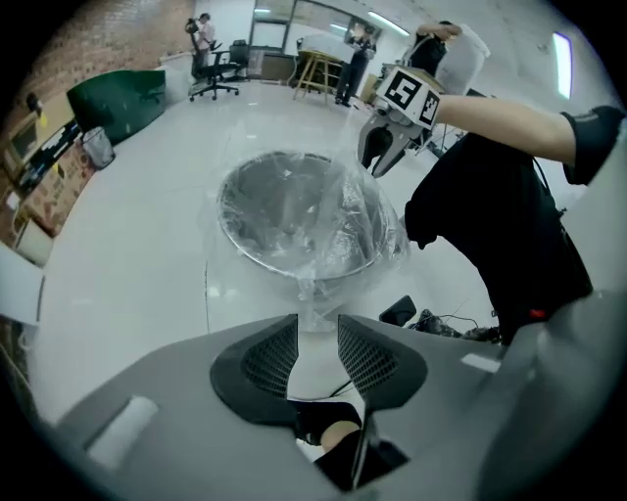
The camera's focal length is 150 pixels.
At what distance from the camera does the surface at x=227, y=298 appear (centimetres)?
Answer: 35.6 cm
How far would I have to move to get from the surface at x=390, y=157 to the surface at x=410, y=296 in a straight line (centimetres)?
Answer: 51.4 cm
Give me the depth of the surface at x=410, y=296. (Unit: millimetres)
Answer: 505 mm
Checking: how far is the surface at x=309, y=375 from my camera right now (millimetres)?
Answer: 314 mm
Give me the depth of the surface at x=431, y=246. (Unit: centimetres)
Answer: 69.6 cm
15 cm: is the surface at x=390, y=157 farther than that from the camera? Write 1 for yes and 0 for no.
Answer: 1
